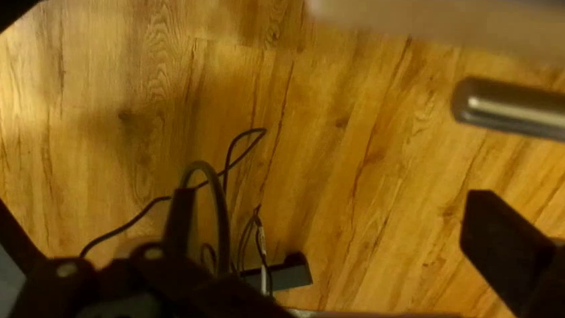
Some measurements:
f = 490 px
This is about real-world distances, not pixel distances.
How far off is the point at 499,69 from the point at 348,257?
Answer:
Roughly 527 millimetres.
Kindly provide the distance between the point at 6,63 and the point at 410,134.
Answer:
Roughly 779 millimetres.
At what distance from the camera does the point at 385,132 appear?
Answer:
Roughly 984 millimetres.
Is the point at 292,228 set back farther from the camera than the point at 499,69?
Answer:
Yes.
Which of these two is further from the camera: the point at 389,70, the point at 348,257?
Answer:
The point at 348,257.
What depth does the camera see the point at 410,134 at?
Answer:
Roughly 989 millimetres.
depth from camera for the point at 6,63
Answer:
Roughly 861 millimetres.
